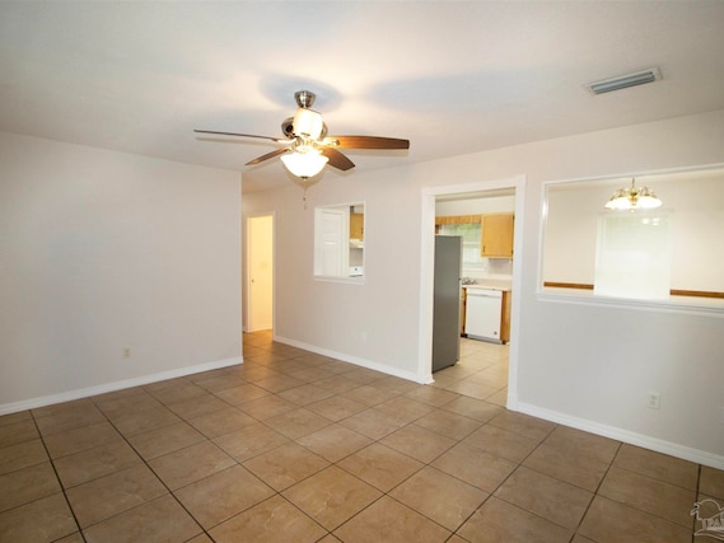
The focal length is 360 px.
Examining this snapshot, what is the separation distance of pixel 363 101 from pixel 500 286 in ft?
15.8

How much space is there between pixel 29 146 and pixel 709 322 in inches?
230

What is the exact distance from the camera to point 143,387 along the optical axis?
13.1 feet

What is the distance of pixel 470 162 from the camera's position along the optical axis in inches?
149

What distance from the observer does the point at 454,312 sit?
4991mm

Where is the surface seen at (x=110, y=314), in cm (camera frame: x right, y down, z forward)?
(-270, 46, 383)

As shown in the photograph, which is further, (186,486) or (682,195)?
(682,195)

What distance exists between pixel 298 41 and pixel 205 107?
1154mm

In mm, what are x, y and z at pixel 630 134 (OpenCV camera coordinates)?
(2108, -1081, 2888)

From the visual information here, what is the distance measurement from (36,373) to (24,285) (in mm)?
850

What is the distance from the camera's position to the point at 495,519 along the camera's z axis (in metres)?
2.12

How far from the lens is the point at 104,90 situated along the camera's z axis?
7.68 feet

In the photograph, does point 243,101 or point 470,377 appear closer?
point 243,101

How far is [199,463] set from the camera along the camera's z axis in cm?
259

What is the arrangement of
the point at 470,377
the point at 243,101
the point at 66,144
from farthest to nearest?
the point at 470,377, the point at 66,144, the point at 243,101

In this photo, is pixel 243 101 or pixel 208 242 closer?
pixel 243 101

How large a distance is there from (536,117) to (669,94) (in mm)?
761

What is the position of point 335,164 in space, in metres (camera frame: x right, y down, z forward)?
(-0.21, -0.82, 2.78)

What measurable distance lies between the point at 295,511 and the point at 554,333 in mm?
2609

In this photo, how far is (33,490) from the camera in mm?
2258

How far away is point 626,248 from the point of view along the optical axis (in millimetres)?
4566

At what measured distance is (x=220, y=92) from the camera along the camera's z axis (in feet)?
7.64

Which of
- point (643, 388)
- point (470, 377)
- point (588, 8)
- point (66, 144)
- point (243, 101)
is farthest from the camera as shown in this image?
point (470, 377)
